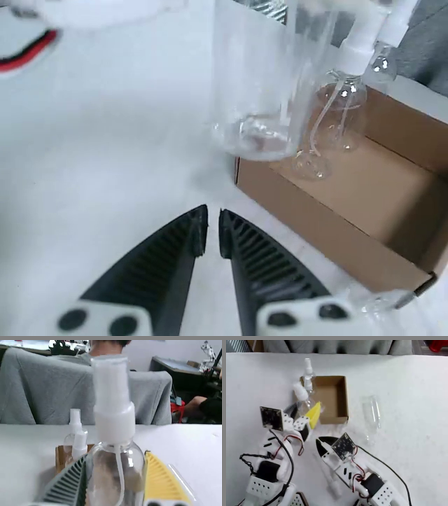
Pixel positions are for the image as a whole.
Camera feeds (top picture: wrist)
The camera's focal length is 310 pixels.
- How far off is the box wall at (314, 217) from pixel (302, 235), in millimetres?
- approx 28 millimetres
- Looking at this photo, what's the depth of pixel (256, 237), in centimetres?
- Somewhere near 11.2 centimetres.
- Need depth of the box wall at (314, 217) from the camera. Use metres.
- It's 0.244 metres away.
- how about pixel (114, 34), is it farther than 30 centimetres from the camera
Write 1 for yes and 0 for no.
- 1
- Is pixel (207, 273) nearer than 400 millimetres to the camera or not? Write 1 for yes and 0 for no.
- 1
